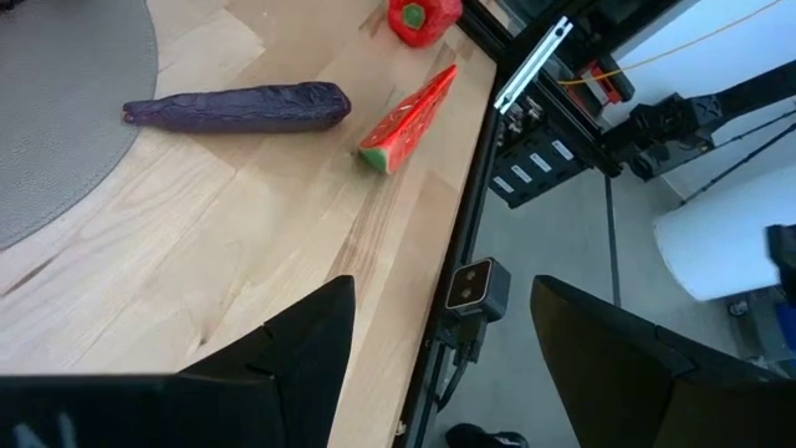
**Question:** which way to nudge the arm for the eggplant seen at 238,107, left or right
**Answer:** left

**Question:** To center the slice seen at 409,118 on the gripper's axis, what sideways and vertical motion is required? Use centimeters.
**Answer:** 0.4 cm left, 2.6 cm up

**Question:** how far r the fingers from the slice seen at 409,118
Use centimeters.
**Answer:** 25.9 cm

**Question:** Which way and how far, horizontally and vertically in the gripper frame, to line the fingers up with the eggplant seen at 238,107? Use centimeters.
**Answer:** 12.5 cm left, 3.9 cm up

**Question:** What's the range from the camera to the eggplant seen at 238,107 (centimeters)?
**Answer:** 28.0 cm

